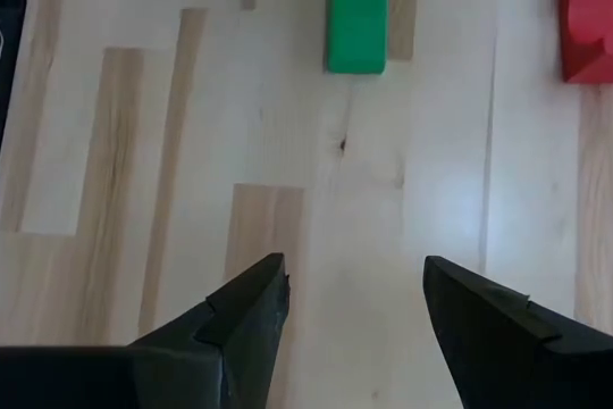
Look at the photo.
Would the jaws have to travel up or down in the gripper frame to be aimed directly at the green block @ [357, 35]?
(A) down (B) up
(B) up
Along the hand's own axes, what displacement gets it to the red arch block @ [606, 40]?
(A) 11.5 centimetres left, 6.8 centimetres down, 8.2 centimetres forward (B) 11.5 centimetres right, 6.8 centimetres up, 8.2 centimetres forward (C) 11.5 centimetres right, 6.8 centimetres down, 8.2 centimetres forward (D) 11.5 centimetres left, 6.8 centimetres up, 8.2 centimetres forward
(B) 11.5 centimetres right, 6.8 centimetres up, 8.2 centimetres forward
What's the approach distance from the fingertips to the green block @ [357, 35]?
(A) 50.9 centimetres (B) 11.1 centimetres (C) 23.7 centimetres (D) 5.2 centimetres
(B) 11.1 centimetres
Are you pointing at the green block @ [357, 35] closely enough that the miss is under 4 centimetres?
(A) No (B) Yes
(A) No
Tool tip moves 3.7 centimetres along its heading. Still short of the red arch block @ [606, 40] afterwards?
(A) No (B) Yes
(B) Yes
